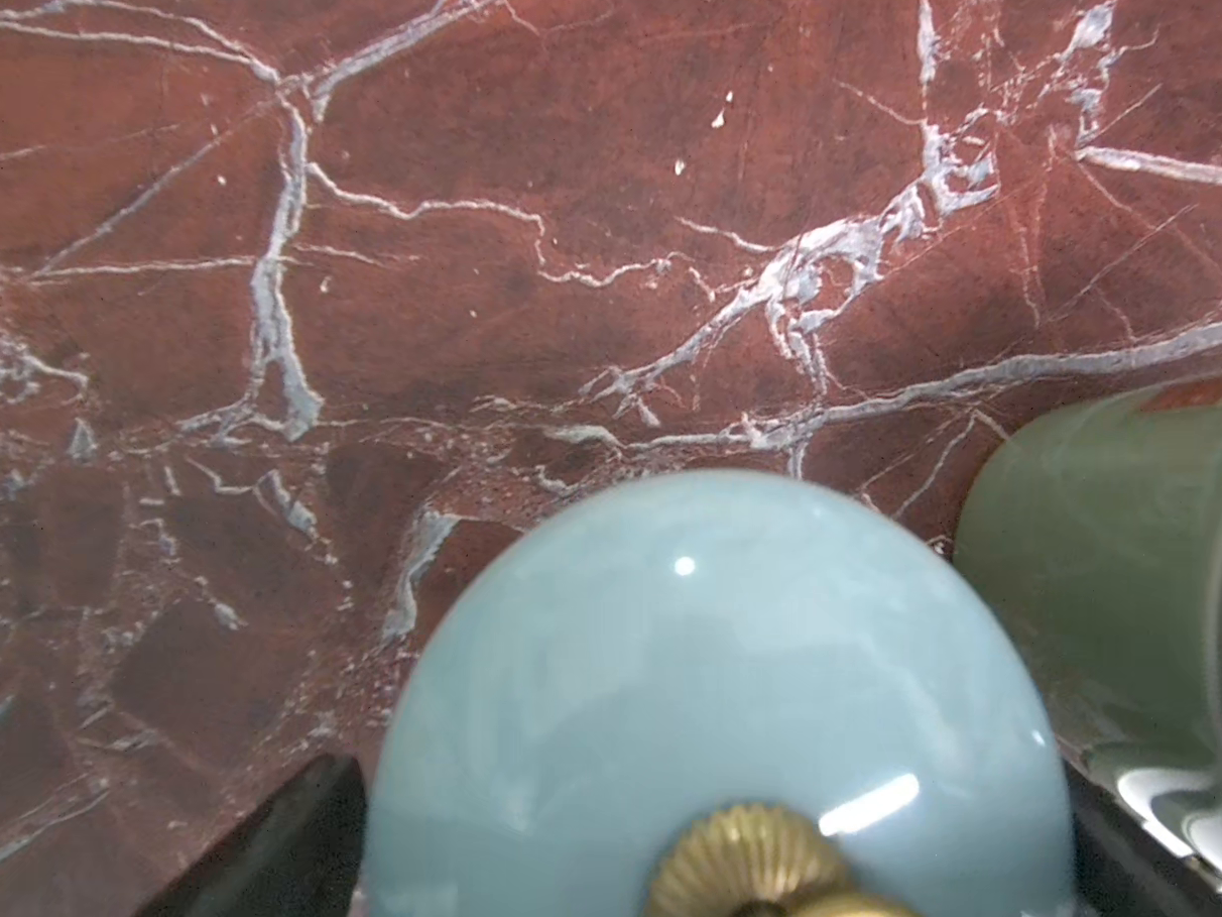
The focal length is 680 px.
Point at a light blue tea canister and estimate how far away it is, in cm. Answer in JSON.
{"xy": [720, 789], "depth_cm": 6.7}
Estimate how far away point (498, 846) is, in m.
0.066
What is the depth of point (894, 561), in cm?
7.6
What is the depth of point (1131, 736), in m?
0.105
